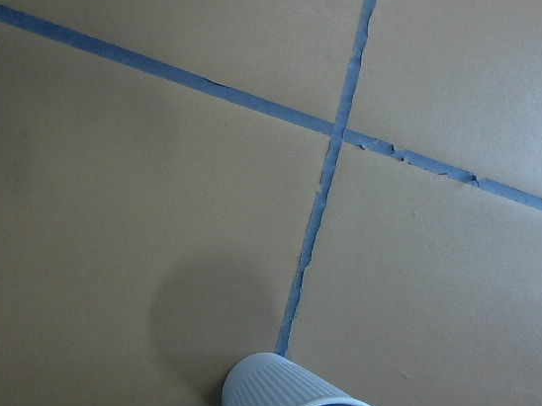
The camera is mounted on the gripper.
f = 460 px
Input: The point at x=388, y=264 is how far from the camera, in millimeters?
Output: Estimated at 356 mm.
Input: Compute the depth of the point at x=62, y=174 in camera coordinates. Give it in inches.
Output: I'd estimate 11.1 in.
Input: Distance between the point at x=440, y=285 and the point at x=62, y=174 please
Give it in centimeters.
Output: 29.1 cm
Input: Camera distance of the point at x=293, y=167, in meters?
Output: Approximately 0.330 m.
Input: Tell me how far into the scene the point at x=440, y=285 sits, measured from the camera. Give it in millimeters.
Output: About 372 mm from the camera.
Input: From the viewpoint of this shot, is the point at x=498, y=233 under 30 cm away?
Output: no
